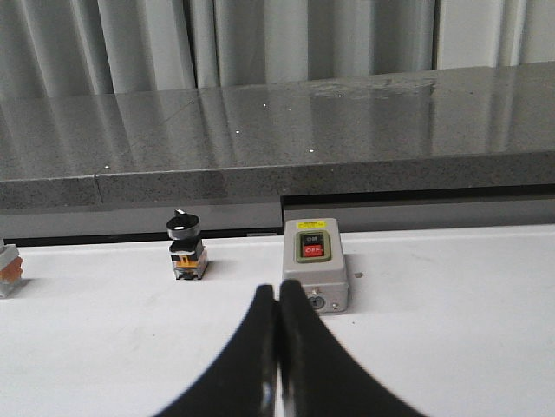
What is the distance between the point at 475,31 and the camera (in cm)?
96.8

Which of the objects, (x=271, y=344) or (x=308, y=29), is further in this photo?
(x=308, y=29)

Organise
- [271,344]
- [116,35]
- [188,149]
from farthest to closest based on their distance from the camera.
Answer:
[116,35]
[188,149]
[271,344]

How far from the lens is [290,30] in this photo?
102.9 cm

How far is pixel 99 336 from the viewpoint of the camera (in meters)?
0.394

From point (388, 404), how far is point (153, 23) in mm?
1094

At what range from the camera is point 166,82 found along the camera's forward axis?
107.8 centimetres

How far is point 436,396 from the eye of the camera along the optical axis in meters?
0.308

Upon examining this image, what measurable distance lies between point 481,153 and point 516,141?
0.207 ft

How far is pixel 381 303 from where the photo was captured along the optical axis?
40.4 centimetres

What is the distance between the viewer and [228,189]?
51.0 centimetres

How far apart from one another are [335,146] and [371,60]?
22.53 inches

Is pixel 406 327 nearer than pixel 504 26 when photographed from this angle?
Yes

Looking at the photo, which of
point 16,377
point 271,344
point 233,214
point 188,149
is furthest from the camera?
point 188,149

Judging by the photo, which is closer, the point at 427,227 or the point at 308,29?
the point at 427,227

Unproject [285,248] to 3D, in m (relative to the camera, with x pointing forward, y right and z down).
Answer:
(0.416, 0.011, 0.049)

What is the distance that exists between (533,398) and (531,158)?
26.6cm

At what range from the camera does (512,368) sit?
1.060 feet

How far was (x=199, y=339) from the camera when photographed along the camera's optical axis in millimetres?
381

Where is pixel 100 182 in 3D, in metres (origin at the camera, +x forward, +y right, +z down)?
(0.518, -0.210, -0.020)

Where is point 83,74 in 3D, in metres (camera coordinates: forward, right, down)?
(1.113, -0.494, -0.320)

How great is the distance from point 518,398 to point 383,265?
182mm

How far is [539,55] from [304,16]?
543 millimetres
